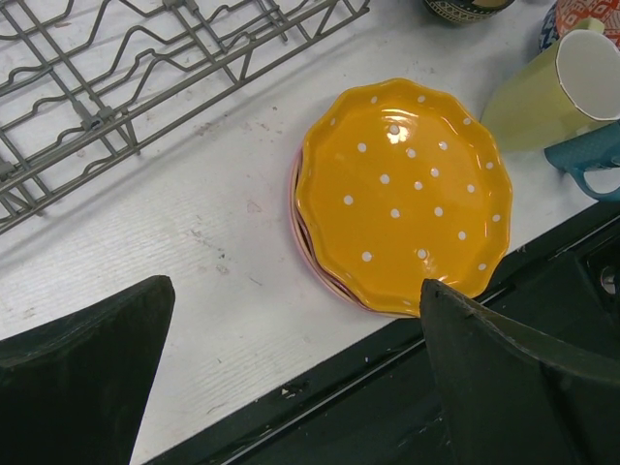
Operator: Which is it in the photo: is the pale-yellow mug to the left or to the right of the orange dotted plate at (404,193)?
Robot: Right.
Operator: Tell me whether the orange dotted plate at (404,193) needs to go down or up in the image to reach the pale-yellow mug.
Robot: Up.
